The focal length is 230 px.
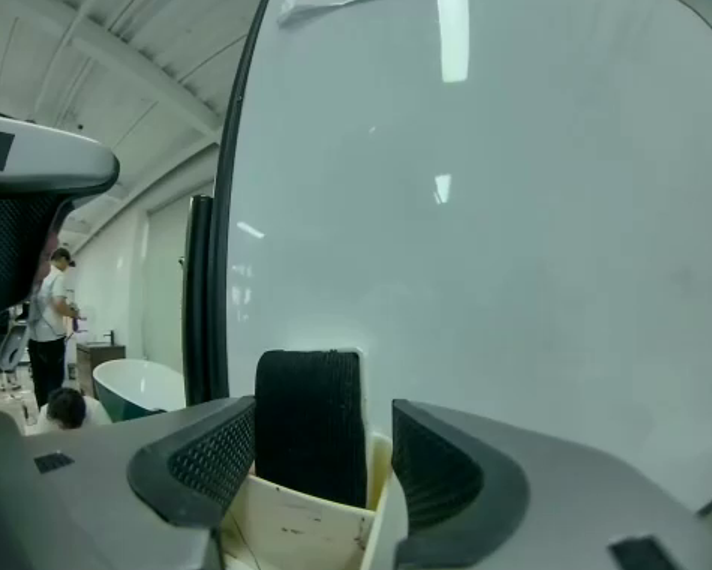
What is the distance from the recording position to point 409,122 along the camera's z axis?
0.402 feet

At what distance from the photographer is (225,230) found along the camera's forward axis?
156 mm

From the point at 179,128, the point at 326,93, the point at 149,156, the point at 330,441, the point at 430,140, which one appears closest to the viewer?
the point at 330,441

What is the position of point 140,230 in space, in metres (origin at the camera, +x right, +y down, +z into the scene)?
(-2.862, -0.759, 2.191)

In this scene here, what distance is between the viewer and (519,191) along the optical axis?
0.106m

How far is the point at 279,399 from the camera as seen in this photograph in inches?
3.63

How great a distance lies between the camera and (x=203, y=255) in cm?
15.3

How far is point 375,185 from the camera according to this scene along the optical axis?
0.125 metres

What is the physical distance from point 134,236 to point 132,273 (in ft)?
1.690

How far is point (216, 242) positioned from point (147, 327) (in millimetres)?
3252

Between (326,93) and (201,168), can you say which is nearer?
(326,93)

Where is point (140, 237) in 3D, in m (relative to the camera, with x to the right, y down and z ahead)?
(-2.853, -0.653, 2.194)

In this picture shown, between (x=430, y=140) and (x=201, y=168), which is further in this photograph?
(x=201, y=168)

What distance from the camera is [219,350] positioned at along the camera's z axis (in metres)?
0.151

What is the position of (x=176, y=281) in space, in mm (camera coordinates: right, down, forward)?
(-1991, -44, 2055)

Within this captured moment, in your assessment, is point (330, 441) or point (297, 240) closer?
point (330, 441)

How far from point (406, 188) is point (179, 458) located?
15.5 centimetres

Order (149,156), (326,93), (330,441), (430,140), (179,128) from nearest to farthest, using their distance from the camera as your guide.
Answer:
(330,441) < (430,140) < (326,93) < (179,128) < (149,156)

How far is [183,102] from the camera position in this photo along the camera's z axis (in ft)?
3.932

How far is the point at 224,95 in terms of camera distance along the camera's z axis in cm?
138.0

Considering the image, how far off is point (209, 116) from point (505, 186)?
239.2cm

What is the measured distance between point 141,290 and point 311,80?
3450mm

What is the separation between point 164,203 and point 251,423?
135.33 inches
